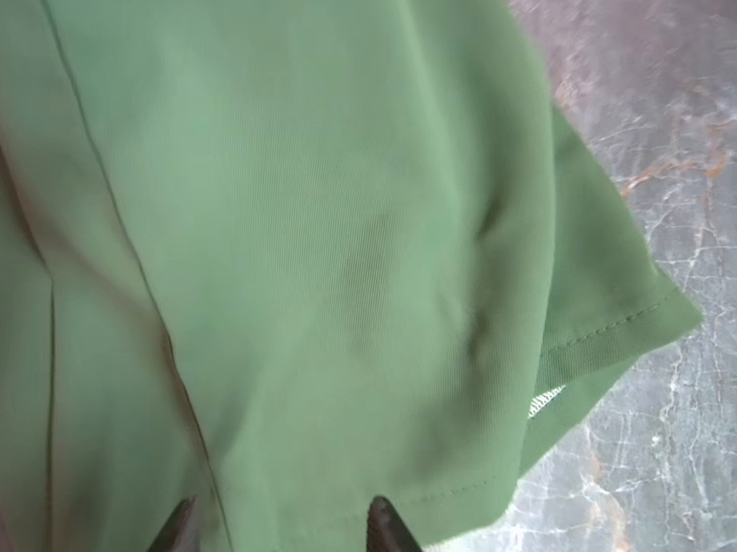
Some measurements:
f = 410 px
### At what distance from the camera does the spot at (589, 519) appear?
20.1 centimetres

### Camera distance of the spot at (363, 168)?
16.0 centimetres

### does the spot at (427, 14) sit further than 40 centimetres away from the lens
no

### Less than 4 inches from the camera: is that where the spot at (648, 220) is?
no

